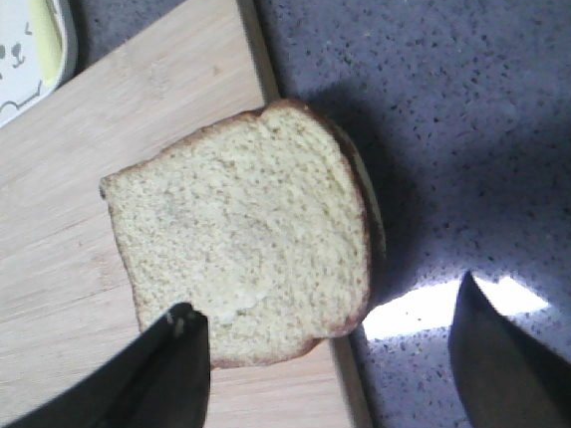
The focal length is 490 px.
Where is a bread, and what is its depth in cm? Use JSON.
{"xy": [246, 224], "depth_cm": 22.0}
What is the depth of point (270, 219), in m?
0.21
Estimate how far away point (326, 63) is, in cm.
23.6
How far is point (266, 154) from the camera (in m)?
0.21
